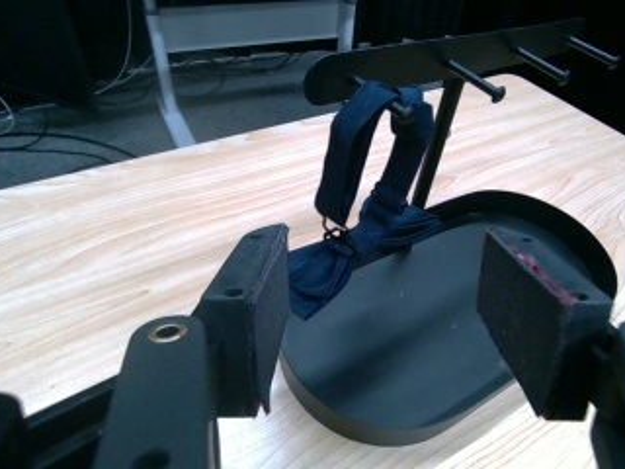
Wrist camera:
The peg bar near (438, 59) sits 8.9 inches from the camera.
The depth of the surface at (272, 120) exceeds that of the surface at (45, 71) by 11.3 inches.
Looking through the camera, the surface at (415, 43) is about 8.2 inches away.
Weighing the surface at (549, 122) against the surface at (362, 299) for camera distance, the nearer is the surface at (362, 299).
As for the surface at (239, 88) and the surface at (272, 149), the farther away is the surface at (239, 88).
Measured in 3D, the distance from the surface at (272, 120) to the surface at (362, 299) is 56.7 inches.
